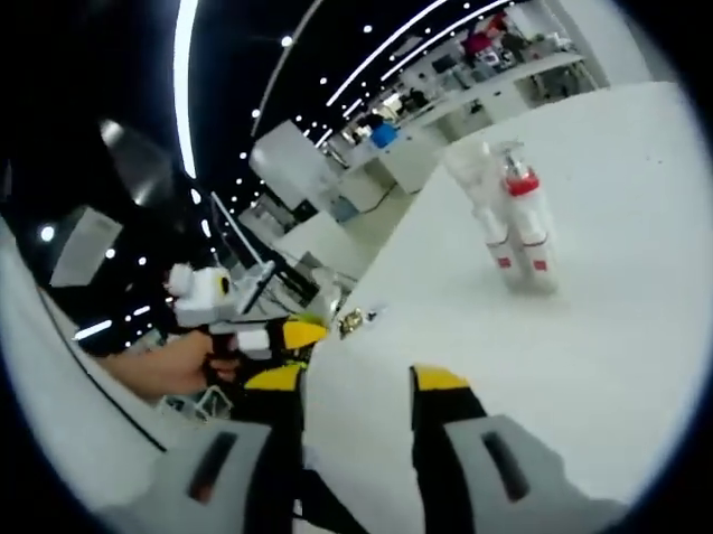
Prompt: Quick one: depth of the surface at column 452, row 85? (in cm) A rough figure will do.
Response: 385 cm

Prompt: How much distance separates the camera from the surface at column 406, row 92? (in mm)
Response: 4466 mm

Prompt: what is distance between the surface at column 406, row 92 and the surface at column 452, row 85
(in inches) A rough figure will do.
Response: 46 in

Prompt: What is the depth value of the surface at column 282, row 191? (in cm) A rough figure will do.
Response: 458 cm

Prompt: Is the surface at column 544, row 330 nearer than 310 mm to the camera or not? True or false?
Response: True

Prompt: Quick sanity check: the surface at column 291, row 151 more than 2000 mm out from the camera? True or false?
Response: True

